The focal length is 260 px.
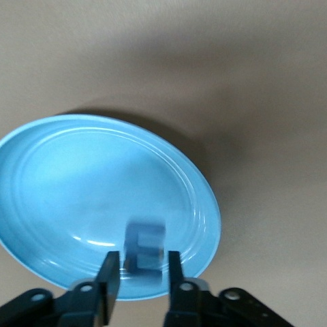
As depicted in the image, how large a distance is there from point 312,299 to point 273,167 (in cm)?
17.8

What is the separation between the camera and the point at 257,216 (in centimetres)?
23.1

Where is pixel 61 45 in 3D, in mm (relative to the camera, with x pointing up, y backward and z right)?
(78, -173, -67)

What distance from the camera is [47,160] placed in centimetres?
21.2

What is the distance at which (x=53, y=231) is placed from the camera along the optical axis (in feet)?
0.818

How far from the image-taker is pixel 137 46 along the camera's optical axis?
0.559 ft

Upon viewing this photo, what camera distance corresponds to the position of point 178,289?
114 mm

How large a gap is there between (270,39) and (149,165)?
118mm

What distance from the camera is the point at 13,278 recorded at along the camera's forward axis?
11.89 inches

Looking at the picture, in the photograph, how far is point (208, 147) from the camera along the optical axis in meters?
0.201

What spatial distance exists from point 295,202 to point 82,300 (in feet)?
0.609

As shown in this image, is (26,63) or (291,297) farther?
(291,297)

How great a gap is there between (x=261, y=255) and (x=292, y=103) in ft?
0.490

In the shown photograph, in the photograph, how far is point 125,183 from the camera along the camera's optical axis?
0.711 ft

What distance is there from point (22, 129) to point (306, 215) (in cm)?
23.6

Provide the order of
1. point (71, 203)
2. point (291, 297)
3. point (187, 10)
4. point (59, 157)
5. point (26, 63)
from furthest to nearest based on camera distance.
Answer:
point (291, 297) > point (71, 203) > point (59, 157) > point (26, 63) > point (187, 10)

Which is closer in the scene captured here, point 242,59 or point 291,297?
point 242,59

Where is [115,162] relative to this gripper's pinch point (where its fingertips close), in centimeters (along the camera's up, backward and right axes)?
(6.5, -4.4, -2.5)

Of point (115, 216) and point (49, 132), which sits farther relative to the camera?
point (115, 216)

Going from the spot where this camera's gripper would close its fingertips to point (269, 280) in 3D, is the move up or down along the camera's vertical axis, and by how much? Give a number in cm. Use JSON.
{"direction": "down", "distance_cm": 5.6}

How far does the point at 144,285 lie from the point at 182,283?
8.0 centimetres

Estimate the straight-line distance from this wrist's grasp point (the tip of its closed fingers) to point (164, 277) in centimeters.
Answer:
5.6

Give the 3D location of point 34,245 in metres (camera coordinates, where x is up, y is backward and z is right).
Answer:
(-0.079, -0.251, -0.125)

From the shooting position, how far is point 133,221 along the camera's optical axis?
9.24 inches

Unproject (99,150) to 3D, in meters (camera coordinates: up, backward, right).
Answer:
(0.010, -0.203, -0.049)

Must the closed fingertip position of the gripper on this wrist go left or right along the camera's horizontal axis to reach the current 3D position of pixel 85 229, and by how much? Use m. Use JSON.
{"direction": "left", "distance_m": 0.061}

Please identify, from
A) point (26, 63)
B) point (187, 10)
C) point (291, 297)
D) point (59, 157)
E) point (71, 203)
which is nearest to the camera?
point (187, 10)
